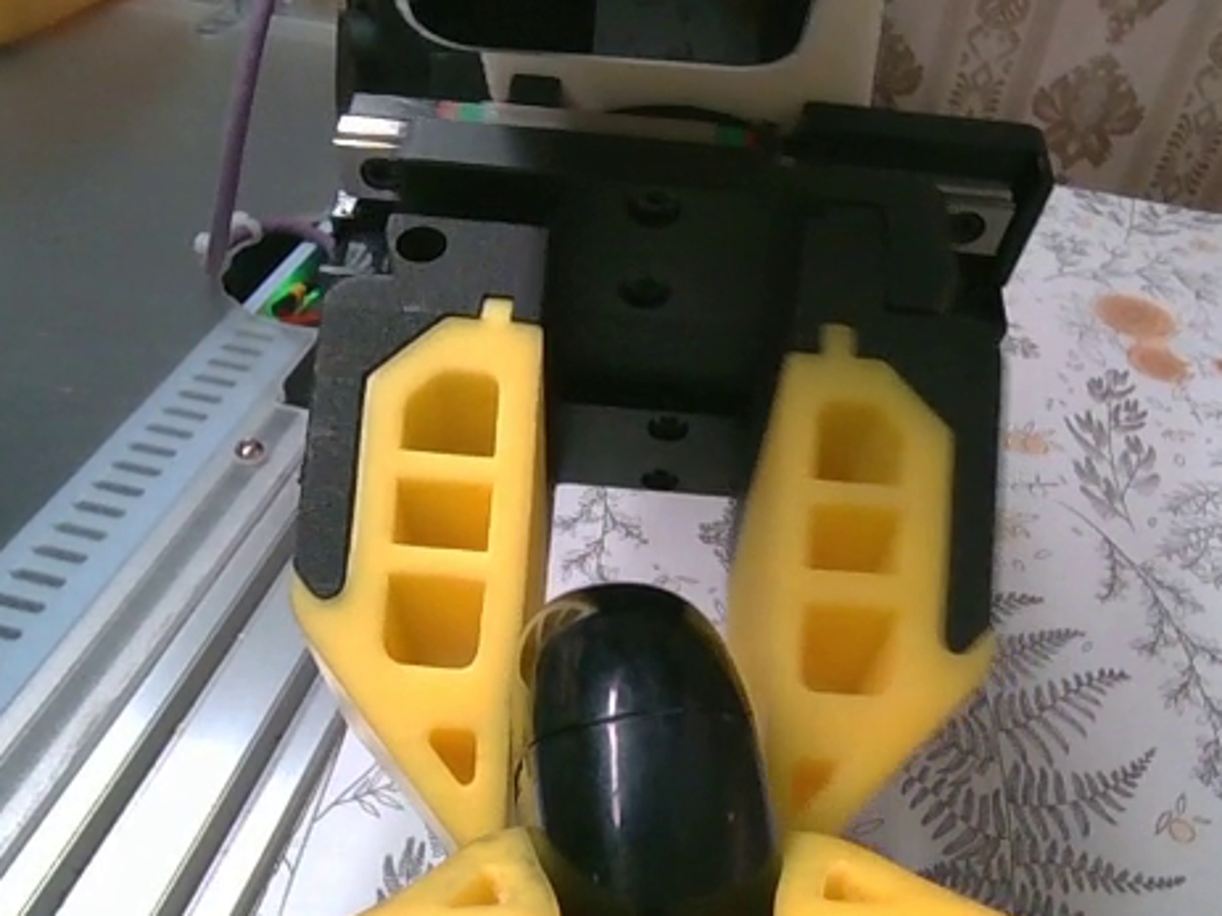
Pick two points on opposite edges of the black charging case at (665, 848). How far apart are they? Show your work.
Actual size ≈ 1.9 cm
Edges: (546, 868), (775, 830)
Apparent size = sqrt((775 - 546)^2 + (868 - 830)^2) = 232 px
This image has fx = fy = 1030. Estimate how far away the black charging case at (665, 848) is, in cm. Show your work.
Depth = focal length * actual size / apparent size = 1030 * 1.9 / 232 = 8.4 cm
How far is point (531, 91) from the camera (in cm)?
13.7
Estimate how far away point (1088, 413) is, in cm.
44.4
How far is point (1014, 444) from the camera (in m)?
0.42
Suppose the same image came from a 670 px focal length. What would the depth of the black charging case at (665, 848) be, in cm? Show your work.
Depth = focal length * actual size / apparent size = 670 * 1.9 / 232 = 5.5 cm
